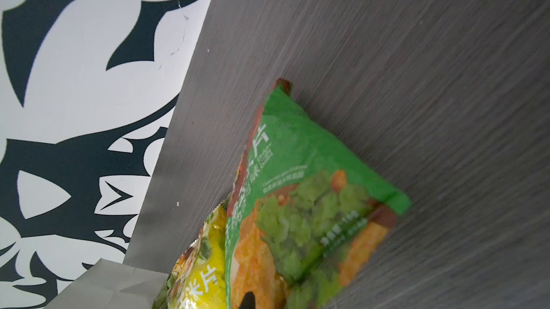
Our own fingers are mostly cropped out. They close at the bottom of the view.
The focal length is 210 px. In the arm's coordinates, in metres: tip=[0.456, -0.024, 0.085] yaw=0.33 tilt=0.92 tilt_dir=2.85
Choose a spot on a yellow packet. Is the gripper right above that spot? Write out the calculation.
Yellow packet: at (199, 290)
Going straight down, the gripper lands at: (270, 307)
Gap right in the picture ≈ -0.096 m
Gap up in the picture ≈ -0.027 m, after correcting for the viewing angle (in raw pixels, the point is above the landing spot)
Picture right, in the arm's axes = (cos(yaw), sin(yaw)) = (cos(0.33), sin(0.33)) = (0.946, 0.324)
Picture up, in the arm's axes = (-sin(yaw), cos(yaw)) = (-0.324, 0.946)
Move = gap right * picture right + gap up * picture up = -0.096 * (0.946, 0.324) + (-0.027) * (-0.324, 0.946) = (-0.082, -0.057) m
New position = tip + move = (0.456, -0.024) + (-0.082, -0.057) = (0.374, -0.081) m
Distance to move = sqrt((-0.082)^2 + (-0.057)^2) = 0.100 m
Lined up (within 0.02 m)? 0.100 >= 0.02, so no
